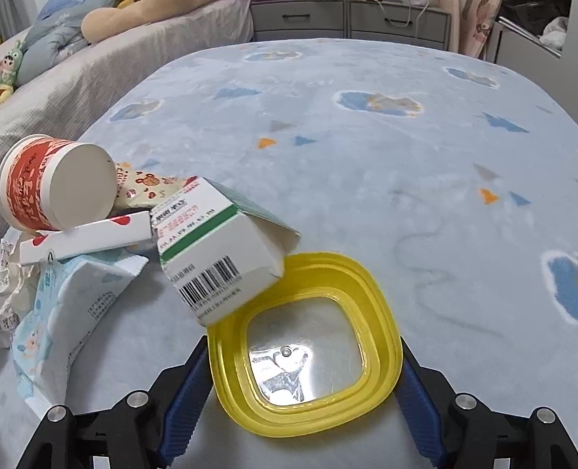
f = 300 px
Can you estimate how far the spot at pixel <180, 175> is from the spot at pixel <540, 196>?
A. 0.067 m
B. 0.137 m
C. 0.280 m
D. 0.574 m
C

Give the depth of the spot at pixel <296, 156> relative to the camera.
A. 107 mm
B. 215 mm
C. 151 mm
B

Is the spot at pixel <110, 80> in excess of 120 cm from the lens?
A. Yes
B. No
B

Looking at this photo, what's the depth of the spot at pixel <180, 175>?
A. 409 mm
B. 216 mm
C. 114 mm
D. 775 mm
B

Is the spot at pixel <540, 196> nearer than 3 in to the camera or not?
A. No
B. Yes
A

